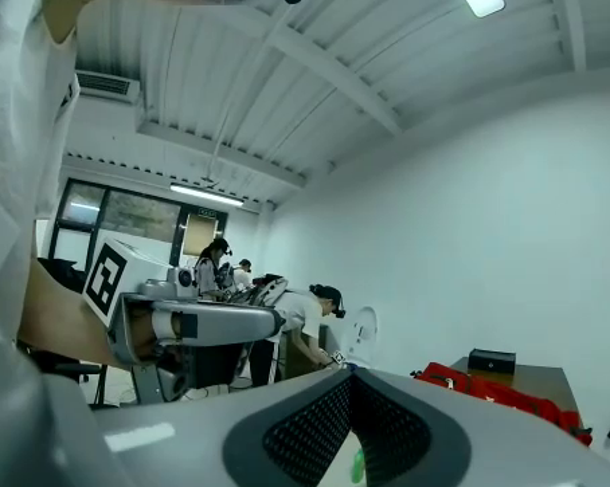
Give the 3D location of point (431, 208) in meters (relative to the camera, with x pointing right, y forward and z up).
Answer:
(0.913, 1.306, 0.286)

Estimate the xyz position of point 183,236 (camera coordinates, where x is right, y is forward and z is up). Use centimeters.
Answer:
(-262.2, 429.5, 19.4)

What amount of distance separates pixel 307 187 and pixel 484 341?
3.08 metres

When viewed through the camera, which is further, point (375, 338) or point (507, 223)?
point (375, 338)

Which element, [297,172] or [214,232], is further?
[214,232]

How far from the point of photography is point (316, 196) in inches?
115.97

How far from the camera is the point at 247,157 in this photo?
3.03 m

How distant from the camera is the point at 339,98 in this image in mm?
1826

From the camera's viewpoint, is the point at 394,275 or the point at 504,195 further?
the point at 394,275

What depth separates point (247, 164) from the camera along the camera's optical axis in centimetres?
301.9

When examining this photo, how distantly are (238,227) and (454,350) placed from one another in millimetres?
4626

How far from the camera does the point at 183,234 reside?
430.6 cm

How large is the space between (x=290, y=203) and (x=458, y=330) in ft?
10.80

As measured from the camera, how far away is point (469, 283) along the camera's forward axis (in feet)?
3.10

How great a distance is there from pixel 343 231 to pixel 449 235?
3.891ft

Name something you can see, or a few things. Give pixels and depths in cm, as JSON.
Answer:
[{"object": "backpack", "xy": [501, 392], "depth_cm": 26.8}]

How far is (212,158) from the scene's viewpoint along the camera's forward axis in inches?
109.06

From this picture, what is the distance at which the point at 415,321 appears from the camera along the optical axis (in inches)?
47.34
